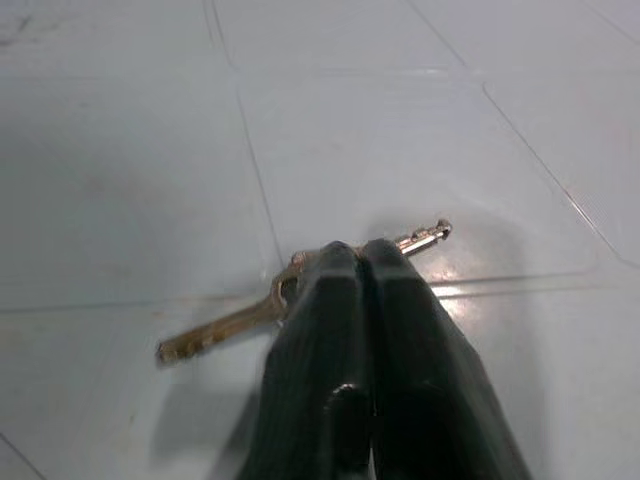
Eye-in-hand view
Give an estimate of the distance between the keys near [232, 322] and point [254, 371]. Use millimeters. 14mm
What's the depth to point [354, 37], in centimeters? 20.4cm
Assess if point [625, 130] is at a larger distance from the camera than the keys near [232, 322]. Yes
